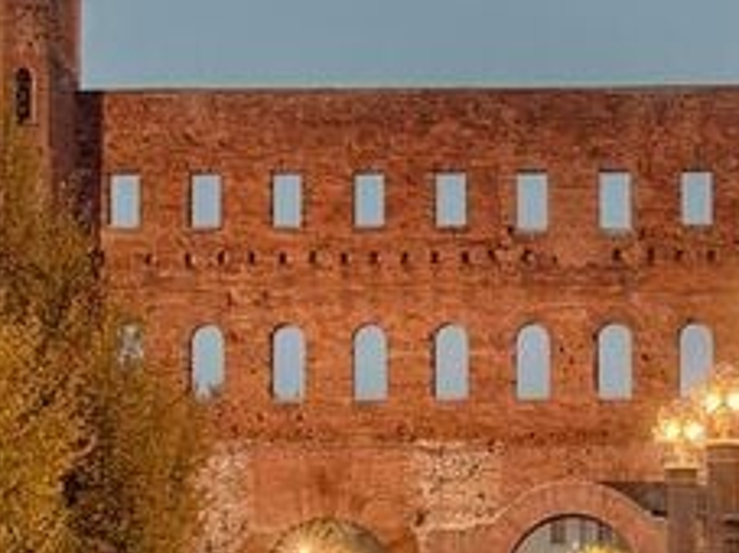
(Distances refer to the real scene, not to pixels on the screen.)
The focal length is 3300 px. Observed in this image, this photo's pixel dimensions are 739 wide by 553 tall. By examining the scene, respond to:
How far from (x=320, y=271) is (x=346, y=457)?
3.77 metres

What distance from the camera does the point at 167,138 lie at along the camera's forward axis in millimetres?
66616

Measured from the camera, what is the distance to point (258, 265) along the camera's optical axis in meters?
66.5

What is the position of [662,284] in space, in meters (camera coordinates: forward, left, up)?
(65.66, -5.84, -0.16)

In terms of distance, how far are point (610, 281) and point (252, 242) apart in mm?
7220

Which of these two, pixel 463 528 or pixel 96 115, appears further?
pixel 96 115

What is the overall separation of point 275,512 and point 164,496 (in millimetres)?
24245

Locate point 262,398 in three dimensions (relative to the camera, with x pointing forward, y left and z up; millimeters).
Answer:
(66306, 2149, -2448)

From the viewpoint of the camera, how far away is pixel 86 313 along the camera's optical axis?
40.0 m

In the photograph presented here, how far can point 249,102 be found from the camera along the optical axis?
66916mm

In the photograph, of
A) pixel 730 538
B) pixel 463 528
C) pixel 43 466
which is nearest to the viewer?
pixel 43 466

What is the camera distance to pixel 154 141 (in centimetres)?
6663

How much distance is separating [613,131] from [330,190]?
581cm

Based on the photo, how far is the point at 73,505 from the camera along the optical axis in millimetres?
39835

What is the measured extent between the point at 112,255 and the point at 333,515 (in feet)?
22.5

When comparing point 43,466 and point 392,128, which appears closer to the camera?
point 43,466

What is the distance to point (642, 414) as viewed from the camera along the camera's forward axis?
65.5 metres

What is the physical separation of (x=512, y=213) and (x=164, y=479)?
2532cm

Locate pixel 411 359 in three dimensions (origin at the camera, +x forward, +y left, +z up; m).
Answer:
(66.47, -0.85, -1.67)

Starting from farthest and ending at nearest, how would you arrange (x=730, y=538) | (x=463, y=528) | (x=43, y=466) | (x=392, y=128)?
(x=392, y=128) > (x=463, y=528) > (x=730, y=538) > (x=43, y=466)

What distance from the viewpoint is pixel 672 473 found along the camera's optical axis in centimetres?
4857

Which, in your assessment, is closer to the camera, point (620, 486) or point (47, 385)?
point (47, 385)

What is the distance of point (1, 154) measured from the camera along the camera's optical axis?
38688 mm
